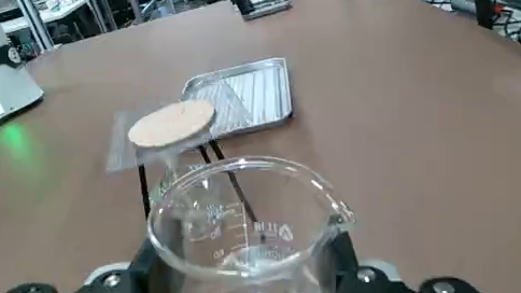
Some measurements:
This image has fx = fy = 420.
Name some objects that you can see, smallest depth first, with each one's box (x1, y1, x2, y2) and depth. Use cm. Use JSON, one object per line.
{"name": "round wooden disc", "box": [128, 100, 215, 148], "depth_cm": 37.2}
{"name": "clear plastic sheet", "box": [105, 83, 249, 178], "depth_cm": 62.5}
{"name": "silver metal tray", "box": [182, 58, 293, 139], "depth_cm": 69.2}

